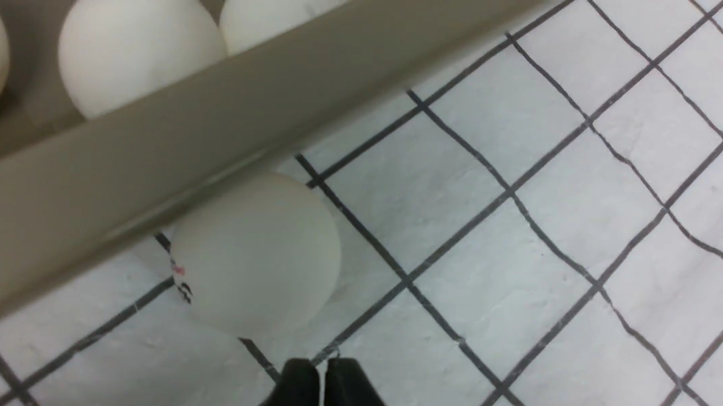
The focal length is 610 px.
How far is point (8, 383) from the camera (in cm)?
14.2
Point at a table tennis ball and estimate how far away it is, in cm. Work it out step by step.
Pixel: (237, 263)
Edge pixels: (189, 300), (333, 221)
Apparent size = sqrt((333 - 189)^2 + (300 - 221)^2) = 164 px
True size: about 4.2 cm
Distance = focal length * true size / apparent size = 610 * 4.2 / 164 = 15.6 cm
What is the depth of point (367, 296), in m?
0.173
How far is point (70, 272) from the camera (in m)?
0.068
